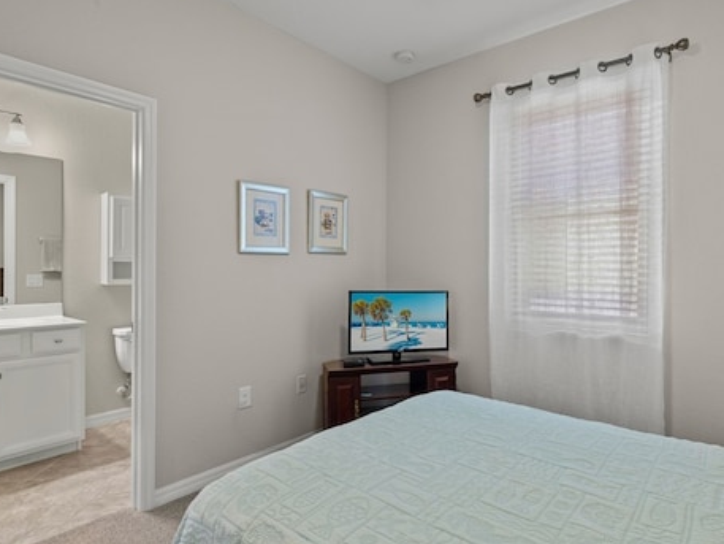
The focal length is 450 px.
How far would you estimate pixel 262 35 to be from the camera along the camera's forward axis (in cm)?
285

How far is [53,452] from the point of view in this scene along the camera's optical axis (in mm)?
3277

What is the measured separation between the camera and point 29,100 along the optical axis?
3683mm

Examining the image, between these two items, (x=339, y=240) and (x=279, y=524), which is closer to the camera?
(x=279, y=524)

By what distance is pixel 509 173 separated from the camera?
2803 mm

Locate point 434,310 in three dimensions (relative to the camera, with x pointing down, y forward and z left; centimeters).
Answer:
(26, 307, -52)

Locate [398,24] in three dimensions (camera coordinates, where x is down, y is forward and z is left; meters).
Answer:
(-1.53, 2.78, -0.24)

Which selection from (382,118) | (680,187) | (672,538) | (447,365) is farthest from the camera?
(382,118)

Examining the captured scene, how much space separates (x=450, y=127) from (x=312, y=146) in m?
0.99

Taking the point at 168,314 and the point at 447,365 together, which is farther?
the point at 447,365

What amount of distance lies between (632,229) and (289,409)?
2382 mm

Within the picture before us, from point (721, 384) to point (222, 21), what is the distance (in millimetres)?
3310

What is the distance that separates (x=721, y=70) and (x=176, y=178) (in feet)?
9.29

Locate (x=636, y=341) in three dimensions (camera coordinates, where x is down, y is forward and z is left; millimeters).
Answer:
(376, 2284, -1483)

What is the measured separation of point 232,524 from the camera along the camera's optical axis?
1.15 m

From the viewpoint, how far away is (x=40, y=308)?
3.70m

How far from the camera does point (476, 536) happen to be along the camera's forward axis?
0.99 m

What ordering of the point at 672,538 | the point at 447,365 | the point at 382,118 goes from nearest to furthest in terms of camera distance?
the point at 672,538 < the point at 447,365 < the point at 382,118

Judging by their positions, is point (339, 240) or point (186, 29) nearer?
point (186, 29)

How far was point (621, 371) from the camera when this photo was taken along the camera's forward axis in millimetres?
2351

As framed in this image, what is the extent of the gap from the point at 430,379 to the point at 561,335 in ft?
2.93

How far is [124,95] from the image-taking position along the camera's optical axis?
2282mm

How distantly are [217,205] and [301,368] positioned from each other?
121 centimetres
